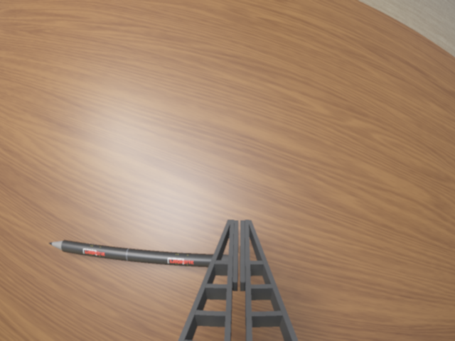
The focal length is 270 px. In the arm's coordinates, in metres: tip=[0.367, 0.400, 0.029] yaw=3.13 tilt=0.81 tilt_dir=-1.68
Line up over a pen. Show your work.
Pen: at (136, 254)
Going straight down, the gripper lands at: (231, 230)
Gap right in the image ~ -0.067 m
Gap up in the image ~ -0.021 m
Image right, in the arm's axes = (cos(yaw), sin(yaw)) = (cos(3.13), sin(3.13)) = (-1.000, 0.012)
Image up, in the arm's axes = (-sin(yaw), cos(yaw)) = (-0.012, -1.000)
Move = gap right * image right + gap up * image up = -0.067 * (-1.000, 0.012) + (-0.021) * (-0.012, -1.000) = (0.067, 0.020) m
Goal = tip + move = (0.367, 0.400) + (0.067, 0.020) = (0.434, 0.420) m
Distance to move = sqrt(0.067**2 + 0.020**2) = 0.070 m
Lined up already (within 0.02 m)? 0.070 >= 0.02, so no
